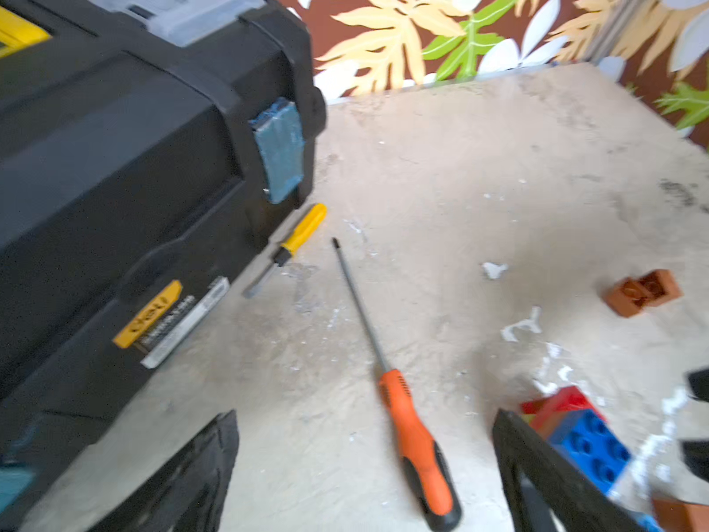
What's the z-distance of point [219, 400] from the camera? ~256 millimeters
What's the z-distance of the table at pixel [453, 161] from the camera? ~427 millimeters
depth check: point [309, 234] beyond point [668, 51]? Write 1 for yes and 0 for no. 0
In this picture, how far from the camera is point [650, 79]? ~600 millimeters
